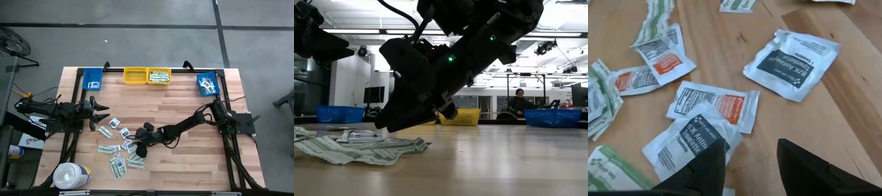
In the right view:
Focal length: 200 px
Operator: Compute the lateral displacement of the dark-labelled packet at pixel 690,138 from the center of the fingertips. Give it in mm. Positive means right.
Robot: -40
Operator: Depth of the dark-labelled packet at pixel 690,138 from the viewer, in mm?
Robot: 132
